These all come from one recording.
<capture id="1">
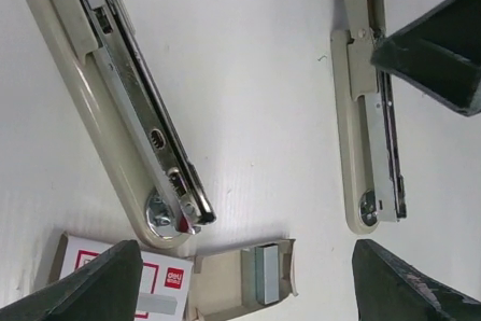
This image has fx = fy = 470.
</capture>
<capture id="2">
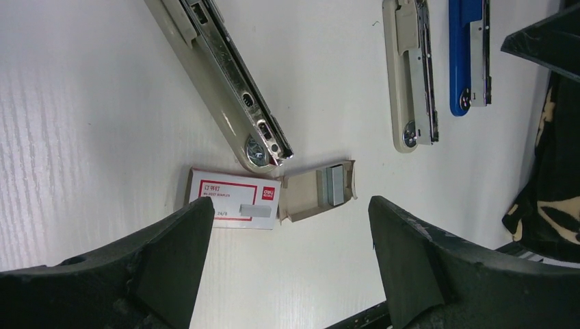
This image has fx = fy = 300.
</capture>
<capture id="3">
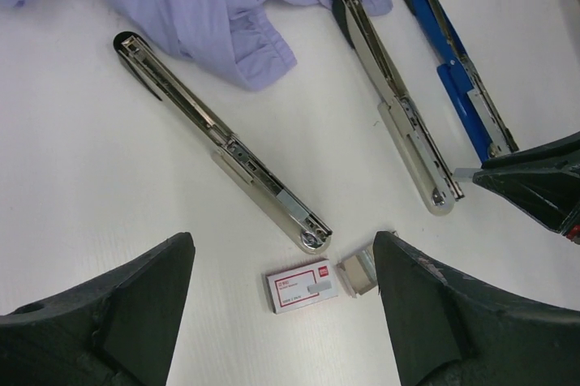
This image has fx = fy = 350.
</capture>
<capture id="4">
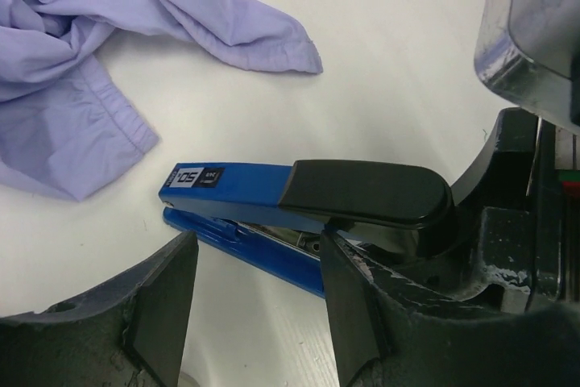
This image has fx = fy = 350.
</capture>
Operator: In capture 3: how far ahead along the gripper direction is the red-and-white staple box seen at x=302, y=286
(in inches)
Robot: 2.8 inches
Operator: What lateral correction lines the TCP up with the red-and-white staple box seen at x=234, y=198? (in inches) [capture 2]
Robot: Left 1.6 inches
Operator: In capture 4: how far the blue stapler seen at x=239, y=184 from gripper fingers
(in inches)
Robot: 1.1 inches
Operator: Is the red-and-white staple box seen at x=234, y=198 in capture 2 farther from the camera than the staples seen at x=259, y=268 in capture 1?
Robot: No
